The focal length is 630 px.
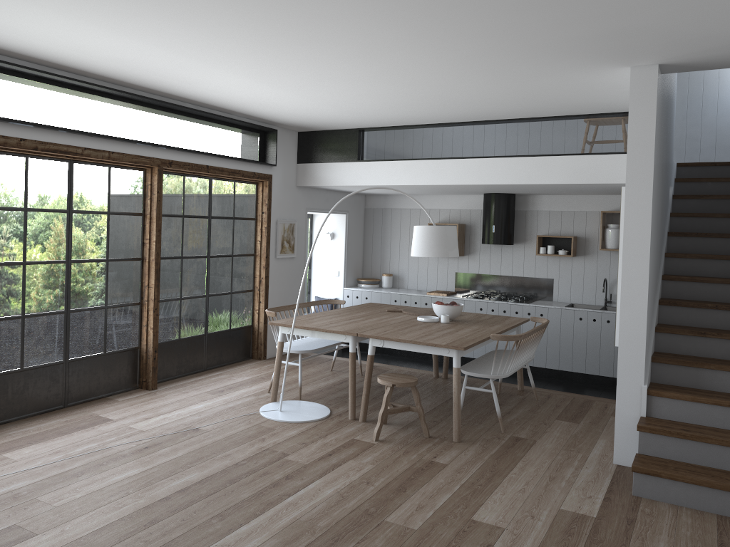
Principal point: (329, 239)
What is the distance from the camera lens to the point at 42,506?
359 cm

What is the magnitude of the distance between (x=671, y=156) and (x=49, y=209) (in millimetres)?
5769

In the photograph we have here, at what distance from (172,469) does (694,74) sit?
23.5 ft

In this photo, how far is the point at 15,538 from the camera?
3221 mm

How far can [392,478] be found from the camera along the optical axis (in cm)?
413

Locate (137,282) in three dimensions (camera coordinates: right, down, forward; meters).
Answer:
(-1.85, 0.41, 6.09)

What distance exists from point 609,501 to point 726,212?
354 cm

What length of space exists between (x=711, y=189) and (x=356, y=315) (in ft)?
12.5

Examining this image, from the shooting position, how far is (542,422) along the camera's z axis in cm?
546

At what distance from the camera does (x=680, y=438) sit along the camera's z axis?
408 centimetres

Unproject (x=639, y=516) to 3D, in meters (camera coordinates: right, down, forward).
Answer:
(1.83, 1.62, 3.69)

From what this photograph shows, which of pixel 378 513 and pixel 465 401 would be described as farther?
pixel 465 401

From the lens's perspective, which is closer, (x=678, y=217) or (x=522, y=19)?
(x=522, y=19)

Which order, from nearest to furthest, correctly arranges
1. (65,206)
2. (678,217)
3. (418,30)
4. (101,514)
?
(101,514)
(418,30)
(65,206)
(678,217)

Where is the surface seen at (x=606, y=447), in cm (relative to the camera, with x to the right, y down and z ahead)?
(215, 161, 487)

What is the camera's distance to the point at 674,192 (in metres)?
6.52

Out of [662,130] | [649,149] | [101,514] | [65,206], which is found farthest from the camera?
[65,206]

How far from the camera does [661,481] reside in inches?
154

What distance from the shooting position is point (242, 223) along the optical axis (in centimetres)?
742

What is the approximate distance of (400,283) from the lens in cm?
942

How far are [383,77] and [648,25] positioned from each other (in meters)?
1.98

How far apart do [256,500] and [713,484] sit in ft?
8.93

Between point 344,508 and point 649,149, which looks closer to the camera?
point 344,508
